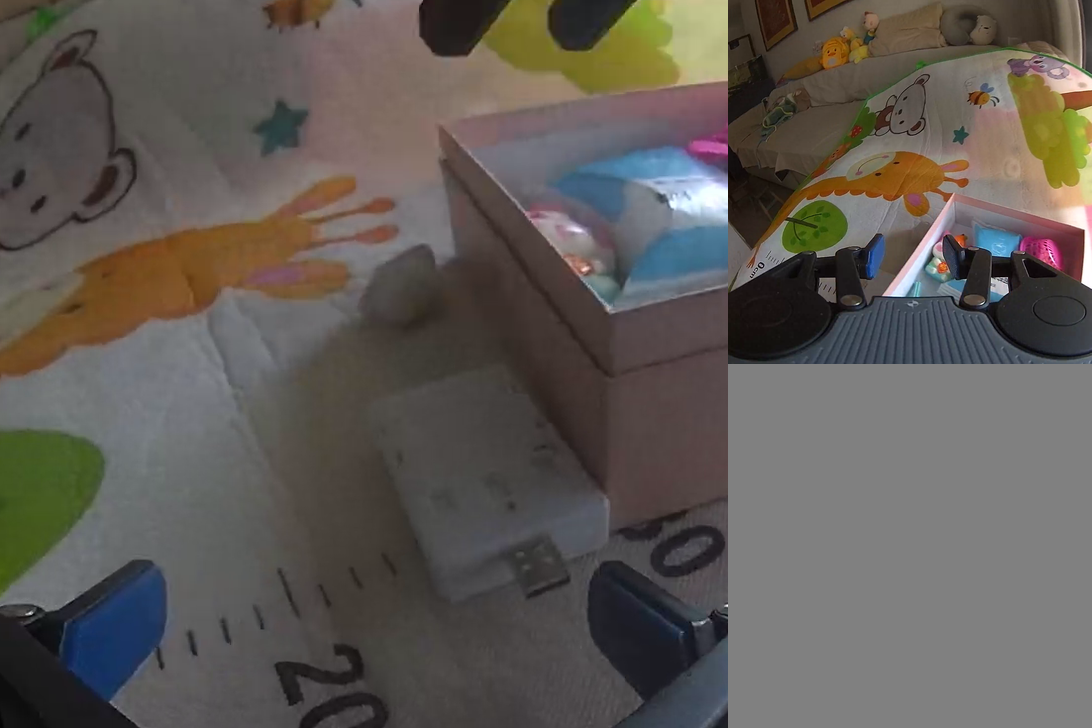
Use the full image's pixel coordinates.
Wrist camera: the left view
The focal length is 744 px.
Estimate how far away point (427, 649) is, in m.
0.180
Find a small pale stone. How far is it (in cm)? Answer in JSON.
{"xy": [399, 296], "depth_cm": 30.9}
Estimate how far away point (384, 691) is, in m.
0.172
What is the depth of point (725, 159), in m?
0.290
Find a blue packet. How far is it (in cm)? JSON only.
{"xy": [679, 212], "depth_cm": 25.5}
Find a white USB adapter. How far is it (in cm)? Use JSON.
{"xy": [486, 484], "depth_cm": 20.0}
